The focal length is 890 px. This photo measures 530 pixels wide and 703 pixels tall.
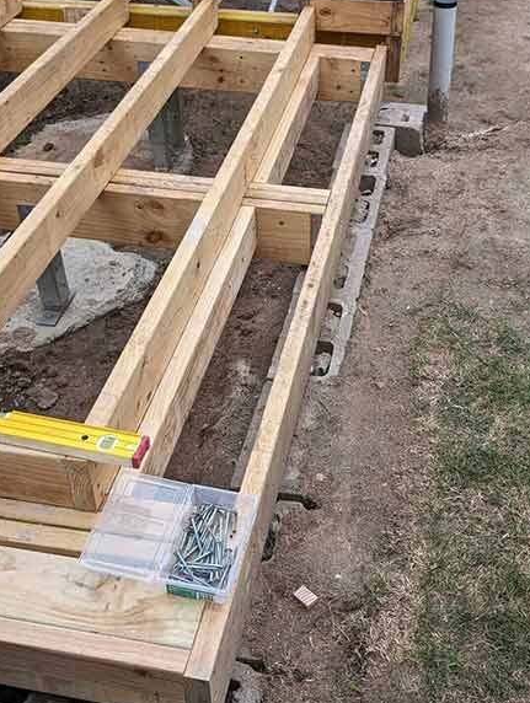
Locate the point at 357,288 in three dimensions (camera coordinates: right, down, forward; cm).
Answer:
(45, -31, 431)

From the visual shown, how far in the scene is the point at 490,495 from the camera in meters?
3.33

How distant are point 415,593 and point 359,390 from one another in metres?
1.03

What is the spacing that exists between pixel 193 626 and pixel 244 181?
1939mm

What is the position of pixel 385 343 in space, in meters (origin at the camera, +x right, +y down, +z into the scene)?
(0.55, -0.04, 4.07)

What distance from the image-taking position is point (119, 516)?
8.04 ft

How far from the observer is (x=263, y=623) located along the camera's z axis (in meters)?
2.93

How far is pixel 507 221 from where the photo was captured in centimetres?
490

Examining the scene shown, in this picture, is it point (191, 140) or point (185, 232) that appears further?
point (191, 140)

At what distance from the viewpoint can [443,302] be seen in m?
4.31

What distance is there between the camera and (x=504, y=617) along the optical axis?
2915mm

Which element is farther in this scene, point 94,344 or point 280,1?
point 280,1

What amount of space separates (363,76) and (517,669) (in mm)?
3006

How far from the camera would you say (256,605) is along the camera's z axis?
299 centimetres

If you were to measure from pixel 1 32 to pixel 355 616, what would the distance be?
3421 mm

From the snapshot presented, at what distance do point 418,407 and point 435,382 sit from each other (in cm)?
18

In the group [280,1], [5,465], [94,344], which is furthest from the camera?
[280,1]

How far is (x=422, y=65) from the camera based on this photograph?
279 inches

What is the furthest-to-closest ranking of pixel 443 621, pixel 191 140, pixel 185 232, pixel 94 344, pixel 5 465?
1. pixel 191 140
2. pixel 94 344
3. pixel 185 232
4. pixel 443 621
5. pixel 5 465

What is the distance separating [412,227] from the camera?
4.93 m

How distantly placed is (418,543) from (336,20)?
2.92 m

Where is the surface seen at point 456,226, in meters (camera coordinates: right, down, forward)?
(1.07, -0.70, 4.89)

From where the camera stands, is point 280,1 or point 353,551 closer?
point 353,551
